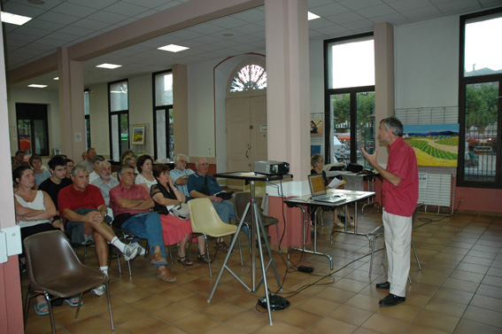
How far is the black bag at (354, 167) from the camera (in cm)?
722.7
